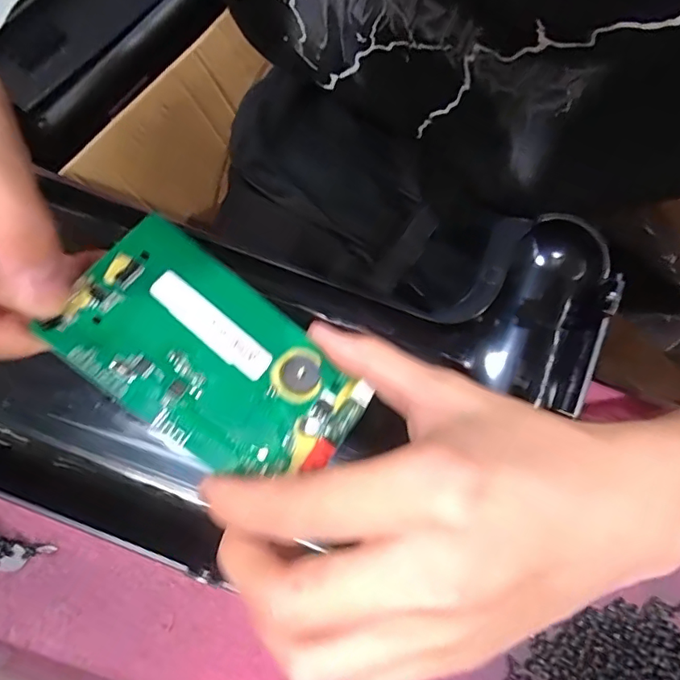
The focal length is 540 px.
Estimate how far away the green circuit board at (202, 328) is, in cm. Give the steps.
Edge pixels: (91, 269), (329, 463)
Physical size: about 10.8 cm
Size in pixels = sqrt((329 - 91)^2 + (463 - 269)^2) = 307 px
Depth = focal length * physical size / size in pixels = 540 * 10.8 / 307 = 19.0 cm
